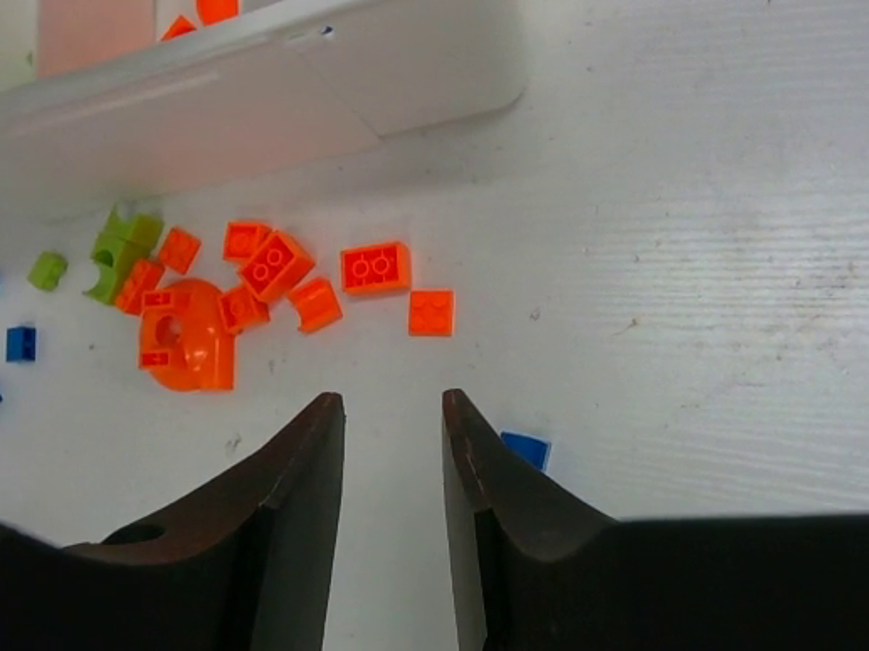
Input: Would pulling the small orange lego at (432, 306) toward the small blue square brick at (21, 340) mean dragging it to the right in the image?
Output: no
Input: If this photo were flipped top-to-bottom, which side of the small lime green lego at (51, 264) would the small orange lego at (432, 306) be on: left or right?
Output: right
